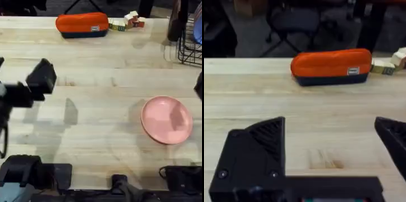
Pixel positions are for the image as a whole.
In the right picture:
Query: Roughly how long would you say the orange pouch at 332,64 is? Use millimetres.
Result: approx. 234 millimetres
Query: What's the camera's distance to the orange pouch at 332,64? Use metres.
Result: approx. 0.569 metres
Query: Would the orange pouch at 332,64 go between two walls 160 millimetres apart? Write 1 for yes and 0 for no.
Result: 1
